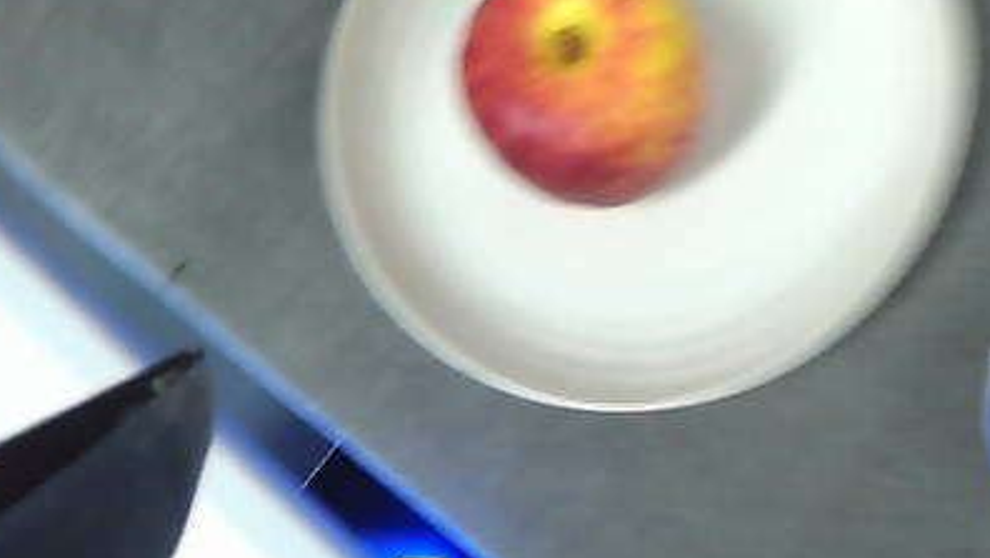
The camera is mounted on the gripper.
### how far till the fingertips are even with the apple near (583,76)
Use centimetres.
Still 17.4 centimetres.

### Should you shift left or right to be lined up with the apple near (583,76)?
I'm going with left.

